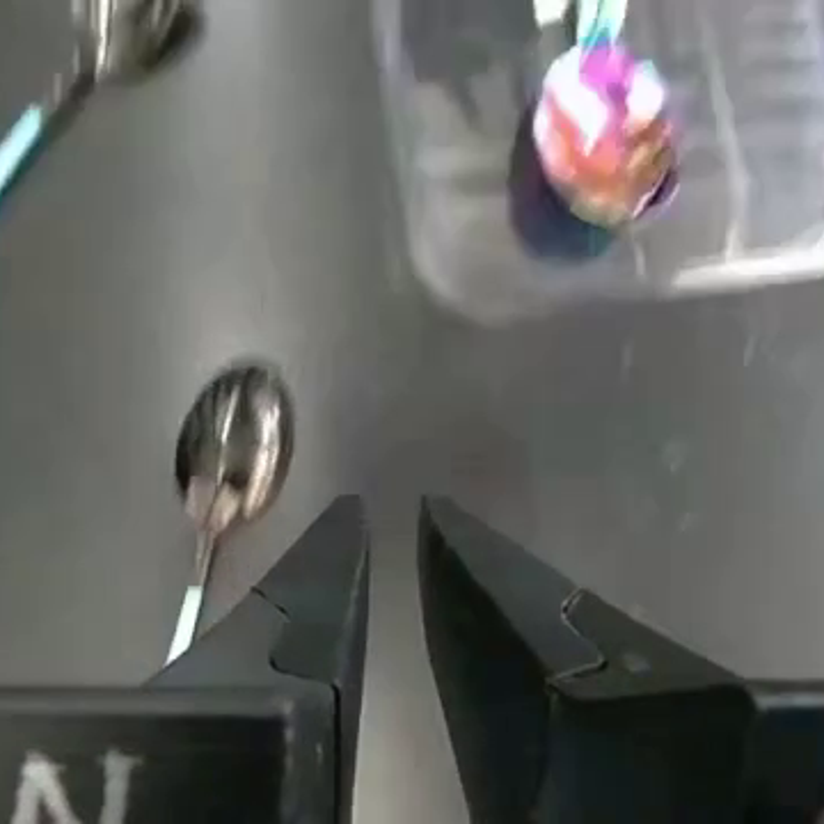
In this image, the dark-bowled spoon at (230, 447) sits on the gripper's left.
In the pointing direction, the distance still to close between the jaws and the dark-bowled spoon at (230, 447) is 12.5 centimetres.
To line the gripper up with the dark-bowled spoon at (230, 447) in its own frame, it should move 4.5 centimetres left and 4.2 centimetres down.
